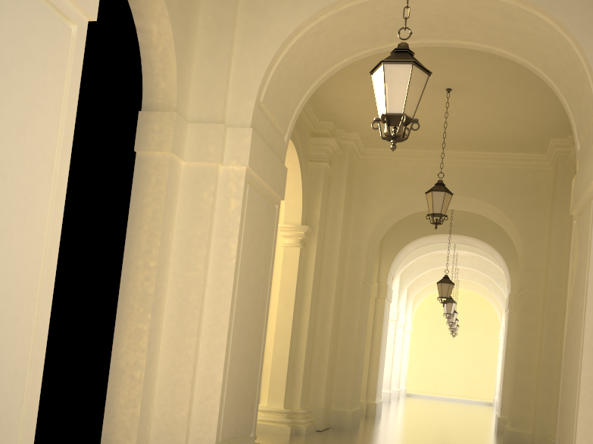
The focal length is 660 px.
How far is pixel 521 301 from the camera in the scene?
1443cm

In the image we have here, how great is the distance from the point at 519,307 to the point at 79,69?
1265 cm

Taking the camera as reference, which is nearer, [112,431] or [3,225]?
[3,225]

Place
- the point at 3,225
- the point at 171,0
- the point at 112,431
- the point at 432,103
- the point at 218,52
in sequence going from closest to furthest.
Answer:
the point at 3,225, the point at 112,431, the point at 171,0, the point at 218,52, the point at 432,103

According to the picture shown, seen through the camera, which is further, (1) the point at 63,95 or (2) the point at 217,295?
(2) the point at 217,295

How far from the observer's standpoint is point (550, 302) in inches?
525

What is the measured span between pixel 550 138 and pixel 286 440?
8.20m

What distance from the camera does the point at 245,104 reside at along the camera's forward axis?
757 cm

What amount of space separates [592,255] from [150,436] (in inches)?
192

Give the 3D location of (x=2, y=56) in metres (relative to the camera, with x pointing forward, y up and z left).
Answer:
(3.73, 0.86, 1.54)

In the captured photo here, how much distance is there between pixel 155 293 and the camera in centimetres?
696

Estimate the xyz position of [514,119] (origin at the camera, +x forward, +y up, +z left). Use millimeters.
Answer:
(13148, 1988, -4253)

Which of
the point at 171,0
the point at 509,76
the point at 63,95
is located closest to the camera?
the point at 63,95

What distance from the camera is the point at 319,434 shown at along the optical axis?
43.7 ft

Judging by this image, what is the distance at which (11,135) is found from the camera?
3.79 meters

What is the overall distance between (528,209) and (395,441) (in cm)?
597

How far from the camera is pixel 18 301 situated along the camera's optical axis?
12.6 ft

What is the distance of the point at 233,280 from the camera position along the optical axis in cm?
717

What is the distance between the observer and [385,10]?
7.92 m

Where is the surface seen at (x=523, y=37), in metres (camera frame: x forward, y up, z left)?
(7.74, 2.06, -2.57)

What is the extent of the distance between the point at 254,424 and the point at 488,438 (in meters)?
9.92

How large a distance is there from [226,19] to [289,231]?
654 cm

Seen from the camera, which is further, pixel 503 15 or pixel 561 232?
pixel 561 232
